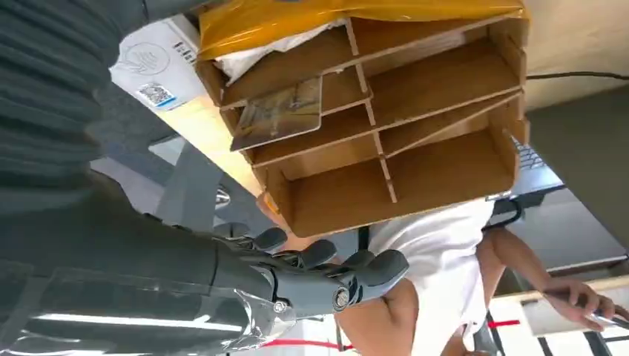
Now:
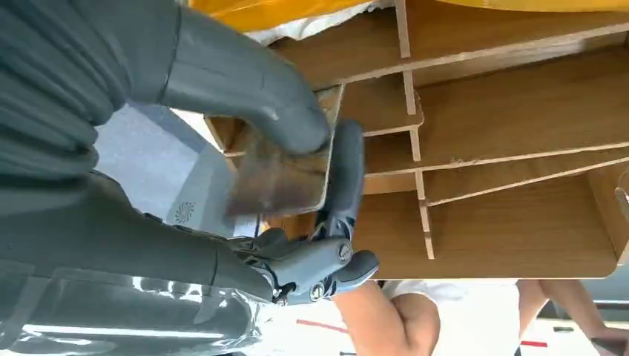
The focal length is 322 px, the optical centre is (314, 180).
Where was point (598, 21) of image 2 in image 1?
[458, 24]
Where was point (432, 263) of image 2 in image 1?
[395, 206]
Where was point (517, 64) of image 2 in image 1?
[428, 55]
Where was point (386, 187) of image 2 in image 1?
[354, 158]
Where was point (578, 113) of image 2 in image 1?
[466, 81]
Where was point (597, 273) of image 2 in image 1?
[501, 187]
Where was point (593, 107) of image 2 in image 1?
[474, 76]
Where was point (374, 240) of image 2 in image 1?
[352, 198]
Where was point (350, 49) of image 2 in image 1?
[319, 54]
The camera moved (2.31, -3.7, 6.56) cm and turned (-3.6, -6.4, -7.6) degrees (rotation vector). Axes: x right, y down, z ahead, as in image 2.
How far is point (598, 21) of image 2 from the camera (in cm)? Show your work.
In image 1: (458, 24)
Lens distortion: small
Without the rotation = (458, 24) rotated by (3.6, 6.4, 7.6) degrees = (533, 12)
Parallax in x = 533 - 598 = -65 px
Pixels from centre = 533 - 314 = 219 px
Depth = (focal length * move right - pixels from centre * move ahead) / parallax = (322 * 2.31 - 219 * 6.56) / (-65) = (743.82 - 1436.64) / (-65) = -692.82 / (-65) = 10.7 cm
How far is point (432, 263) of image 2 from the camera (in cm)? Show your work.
In image 1: (395, 206)
Lens distortion: small
Without the rotation = (395, 206) rotated by (3.6, 6.4, 7.6) degrees = (431, 200)
Parallax in y = 200 - 263 = -63 px
Pixels from centre = 200 - 180 = 20 px
Depth = (focal length * move down - pixels from centre * move ahead) / parallax = (322 * (-3.7) - 20 * 6.56) / (-63) = (-1191.4 - 131.2) / (-63) = -1322.6 / (-63) = 21.0 cm
